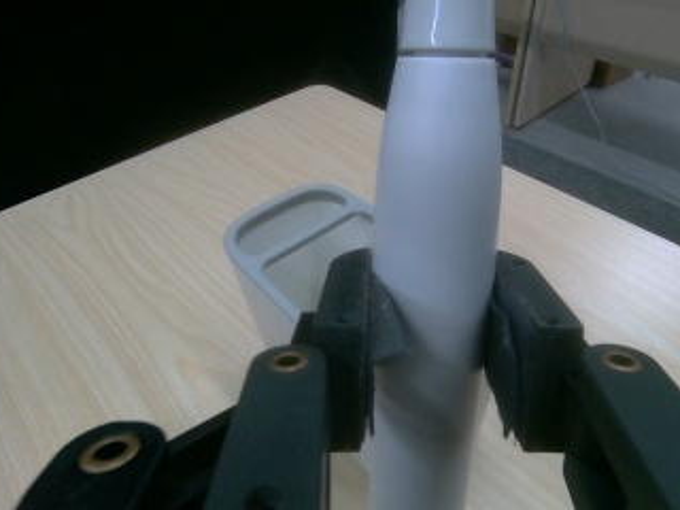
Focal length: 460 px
3D dist the spot at pixel (x=198, y=24) to the spot at pixel (x=287, y=111): 22.5 in.
the spot at pixel (x=287, y=111)/the spot at pixel (x=353, y=200) farther from lens: The spot at pixel (x=287, y=111).
the spot at pixel (x=353, y=75) depth estimate: 56.2 in.
measured depth of the spot at pixel (x=266, y=341): 11.8 in.
